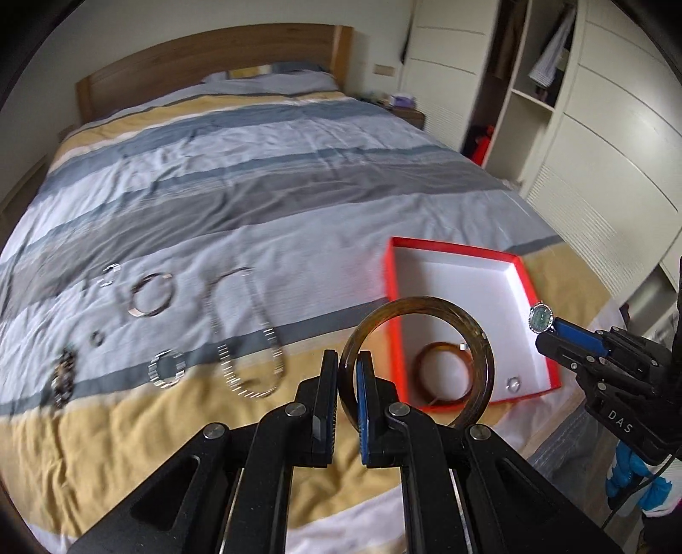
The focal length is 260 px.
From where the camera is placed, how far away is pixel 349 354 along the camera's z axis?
0.383 ft

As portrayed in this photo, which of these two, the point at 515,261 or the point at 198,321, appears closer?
the point at 198,321

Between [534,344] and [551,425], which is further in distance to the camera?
[534,344]

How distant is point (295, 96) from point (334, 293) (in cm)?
129.5

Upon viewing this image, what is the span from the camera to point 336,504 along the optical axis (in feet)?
0.562

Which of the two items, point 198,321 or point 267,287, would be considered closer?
point 198,321

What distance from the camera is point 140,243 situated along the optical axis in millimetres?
321

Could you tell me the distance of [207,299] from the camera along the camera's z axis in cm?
28.1

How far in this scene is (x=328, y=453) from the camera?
0.068 metres

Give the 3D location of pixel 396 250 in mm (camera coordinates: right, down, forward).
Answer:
(64, -52, 334)

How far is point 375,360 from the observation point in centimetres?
26.1

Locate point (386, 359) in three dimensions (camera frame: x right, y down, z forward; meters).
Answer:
(0.041, 0.071, 0.264)

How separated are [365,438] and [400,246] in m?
0.285

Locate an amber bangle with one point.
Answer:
[420, 358]

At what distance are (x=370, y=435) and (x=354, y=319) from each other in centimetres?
21.7

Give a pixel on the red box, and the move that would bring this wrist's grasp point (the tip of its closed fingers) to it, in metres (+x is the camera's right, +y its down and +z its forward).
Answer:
[490, 289], offset (0.208, -0.035, 0.210)

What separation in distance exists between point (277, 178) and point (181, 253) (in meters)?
0.244

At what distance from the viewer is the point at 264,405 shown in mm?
216

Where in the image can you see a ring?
[512, 385]

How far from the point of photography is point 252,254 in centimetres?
33.4

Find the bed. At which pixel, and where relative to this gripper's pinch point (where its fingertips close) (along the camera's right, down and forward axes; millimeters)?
[255, 191], offset (-164, -212, 300)
